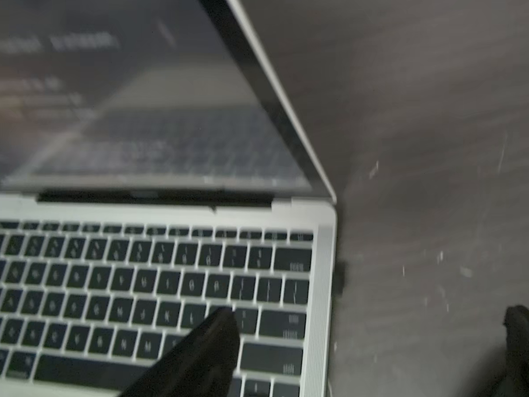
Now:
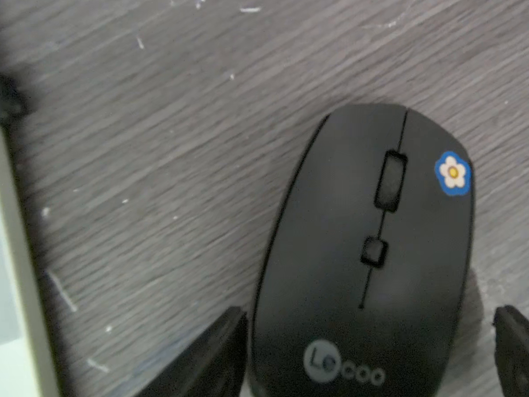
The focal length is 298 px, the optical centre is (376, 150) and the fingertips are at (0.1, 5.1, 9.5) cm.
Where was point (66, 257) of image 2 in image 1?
[338, 379]
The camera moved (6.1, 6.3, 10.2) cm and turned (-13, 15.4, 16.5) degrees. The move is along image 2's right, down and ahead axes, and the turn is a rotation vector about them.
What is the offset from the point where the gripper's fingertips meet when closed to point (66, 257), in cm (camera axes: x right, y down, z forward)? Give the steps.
Match in image 1: (338, 379)
Lens distortion: small
Corrected for the turn = (338, 379) rotated by (13, -15.4, -16.5) degrees = (317, 305)
Shift in x = 317 − 66 = 251 px
Pixels from centre = 317 − 376 = -59 px
Depth = (focal length × move right − pixels from centre × move ahead) ÷ shift = (298 × 6.1 − (-59) × 10.2) ÷ 251 = (1817.8 − (-601.8)) ÷ 251 = 2419.6 ÷ 251 = 9.6 cm
Right of the camera ≈ -10.1 cm
Down from the camera ≈ 3.2 cm
From the fingertips = (right, down, depth) − fingertips = (-10.1, 3.2, 9.6) − (0.1, 5.1, 9.5) = (-10.2, -1.9, 0.1) cm
Would closing now pinch that exact spot? no
